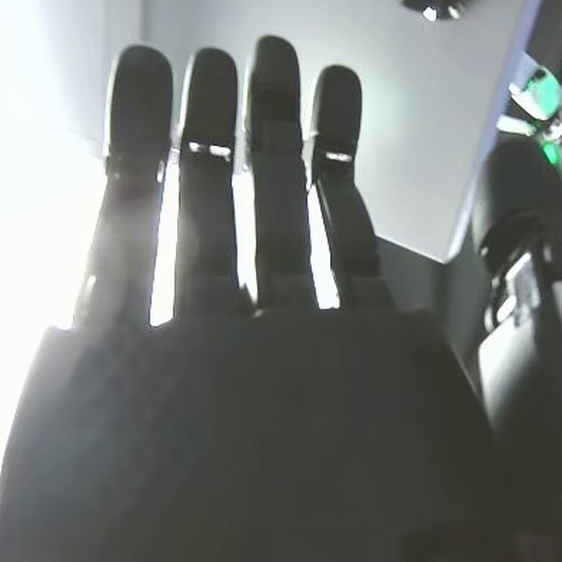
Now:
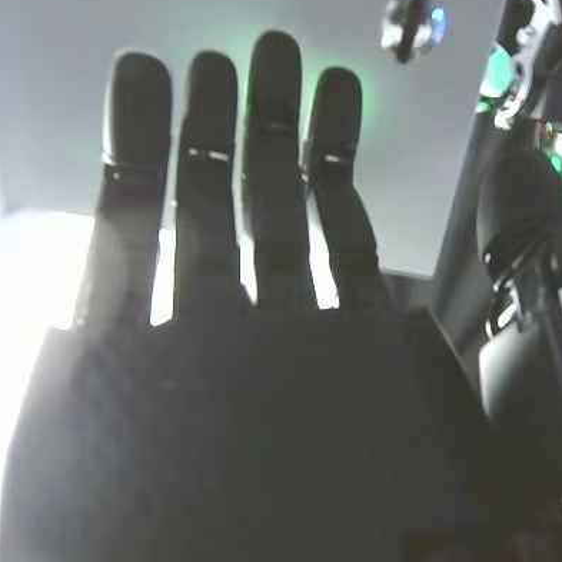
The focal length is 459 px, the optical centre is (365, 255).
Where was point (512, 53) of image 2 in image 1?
out of view
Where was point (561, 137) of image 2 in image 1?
out of view
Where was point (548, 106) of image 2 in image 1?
out of view
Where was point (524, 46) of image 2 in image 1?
out of view
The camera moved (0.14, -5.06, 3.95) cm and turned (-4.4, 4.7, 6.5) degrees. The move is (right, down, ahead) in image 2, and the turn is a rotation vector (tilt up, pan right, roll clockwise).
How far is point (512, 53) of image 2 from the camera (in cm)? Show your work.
Same point in image 1: out of view, so can't triangulate
Depth ≈ 46.4 cm
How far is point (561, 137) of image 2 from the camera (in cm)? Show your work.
Same point in image 1: out of view, so can't triangulate
Depth ≈ 51.0 cm
